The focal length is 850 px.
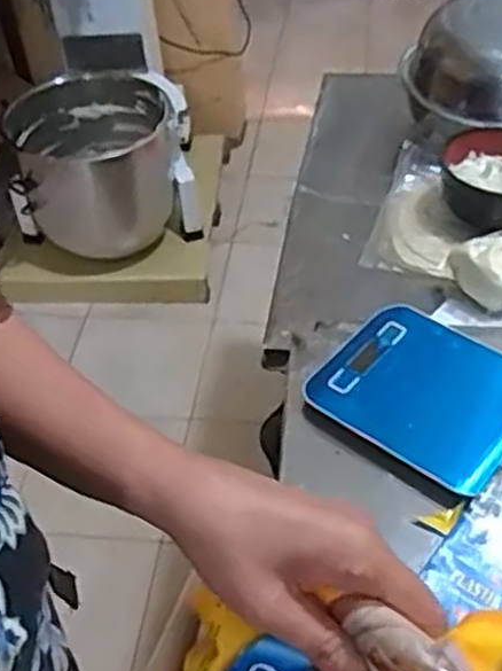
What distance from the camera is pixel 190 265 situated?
210.2 centimetres

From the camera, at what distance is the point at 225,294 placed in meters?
2.096

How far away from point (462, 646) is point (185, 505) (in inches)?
4.85

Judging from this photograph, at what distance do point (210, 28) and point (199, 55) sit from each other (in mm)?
80

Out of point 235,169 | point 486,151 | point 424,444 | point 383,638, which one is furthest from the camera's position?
point 235,169

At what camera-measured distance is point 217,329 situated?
205.2 centimetres

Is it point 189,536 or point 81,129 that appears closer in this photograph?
point 189,536

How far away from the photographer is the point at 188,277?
2093mm

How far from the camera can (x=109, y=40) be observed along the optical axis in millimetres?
2060

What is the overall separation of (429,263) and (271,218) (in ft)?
4.602

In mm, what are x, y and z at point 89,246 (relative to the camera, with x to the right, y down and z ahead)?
(-368, -202, 1976)

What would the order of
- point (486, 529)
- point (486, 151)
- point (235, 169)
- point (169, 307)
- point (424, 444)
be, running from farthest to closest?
point (235, 169) → point (169, 307) → point (486, 151) → point (424, 444) → point (486, 529)

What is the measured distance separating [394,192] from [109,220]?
102.1 centimetres

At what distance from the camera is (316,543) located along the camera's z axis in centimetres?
34.1

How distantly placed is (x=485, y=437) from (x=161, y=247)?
153.9 centimetres

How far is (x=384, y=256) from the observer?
0.965 meters

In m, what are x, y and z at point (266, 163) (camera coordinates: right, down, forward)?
(0.049, -0.522, 2.642)

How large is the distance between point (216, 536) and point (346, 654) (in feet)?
0.239

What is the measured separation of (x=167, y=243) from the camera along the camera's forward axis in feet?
6.929

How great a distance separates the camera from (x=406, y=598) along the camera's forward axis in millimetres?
337

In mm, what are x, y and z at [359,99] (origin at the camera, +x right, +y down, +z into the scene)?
(283, -611, 2256)

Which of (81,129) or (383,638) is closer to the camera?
(383,638)

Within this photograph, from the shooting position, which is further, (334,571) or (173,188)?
(173,188)
